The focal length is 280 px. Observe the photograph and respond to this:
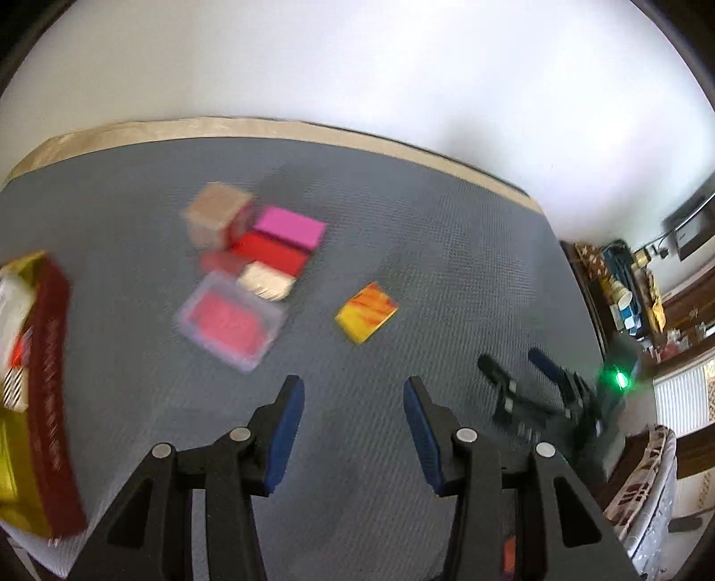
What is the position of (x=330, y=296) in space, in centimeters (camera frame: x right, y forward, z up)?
(-1.8, 21.9, 0.9)

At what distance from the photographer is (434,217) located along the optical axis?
0.291 m

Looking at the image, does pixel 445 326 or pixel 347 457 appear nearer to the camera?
pixel 347 457

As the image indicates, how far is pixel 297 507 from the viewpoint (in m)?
0.146

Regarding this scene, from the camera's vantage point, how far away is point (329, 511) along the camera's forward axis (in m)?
0.149

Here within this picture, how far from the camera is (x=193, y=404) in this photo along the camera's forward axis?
0.524ft

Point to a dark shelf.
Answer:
(626, 286)

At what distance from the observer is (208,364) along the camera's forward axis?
0.175m

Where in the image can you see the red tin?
(48, 393)

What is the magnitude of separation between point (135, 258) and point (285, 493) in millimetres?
226

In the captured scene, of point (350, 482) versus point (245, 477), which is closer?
point (245, 477)

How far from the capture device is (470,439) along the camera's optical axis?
0.072 metres

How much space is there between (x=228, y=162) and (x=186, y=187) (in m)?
0.057

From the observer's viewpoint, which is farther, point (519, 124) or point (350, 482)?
point (519, 124)

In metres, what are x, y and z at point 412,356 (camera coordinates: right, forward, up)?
(0.048, 0.215, -0.039)

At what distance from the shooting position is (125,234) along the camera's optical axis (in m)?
0.187

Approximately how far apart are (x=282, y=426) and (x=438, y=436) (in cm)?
5.3

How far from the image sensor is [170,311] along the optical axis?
18.0cm

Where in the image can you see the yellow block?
(367, 313)

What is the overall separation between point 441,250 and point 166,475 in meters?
0.283
